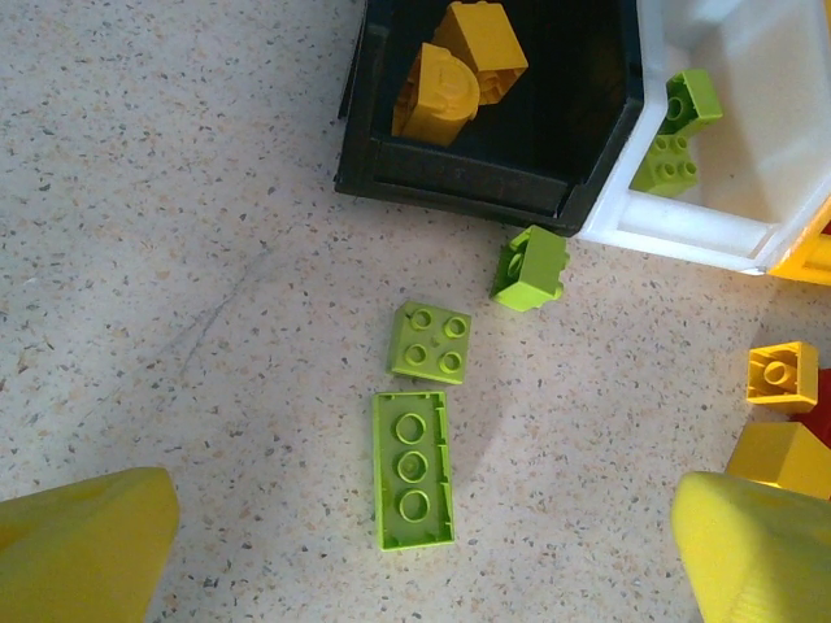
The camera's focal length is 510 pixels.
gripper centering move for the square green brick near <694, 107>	Right: 6 inches, up: 2 inches
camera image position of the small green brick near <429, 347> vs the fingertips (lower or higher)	Higher
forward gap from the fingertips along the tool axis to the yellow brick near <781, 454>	5 inches
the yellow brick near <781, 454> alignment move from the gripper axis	Right: 7 inches, down: 4 inches
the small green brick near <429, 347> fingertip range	5 inches
